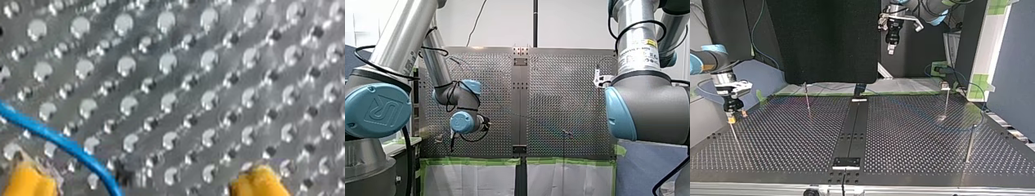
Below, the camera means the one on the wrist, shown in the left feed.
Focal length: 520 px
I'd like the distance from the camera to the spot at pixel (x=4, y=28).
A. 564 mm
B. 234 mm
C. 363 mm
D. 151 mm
B

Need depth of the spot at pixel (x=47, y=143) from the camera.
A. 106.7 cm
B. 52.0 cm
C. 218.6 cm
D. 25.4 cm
D

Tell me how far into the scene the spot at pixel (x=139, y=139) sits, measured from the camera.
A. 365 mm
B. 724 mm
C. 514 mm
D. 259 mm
D

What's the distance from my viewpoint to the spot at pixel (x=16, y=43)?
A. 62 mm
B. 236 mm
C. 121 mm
B

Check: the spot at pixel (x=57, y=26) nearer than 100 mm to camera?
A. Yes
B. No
B

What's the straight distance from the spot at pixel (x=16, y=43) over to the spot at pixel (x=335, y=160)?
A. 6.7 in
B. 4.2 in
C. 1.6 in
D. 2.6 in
A

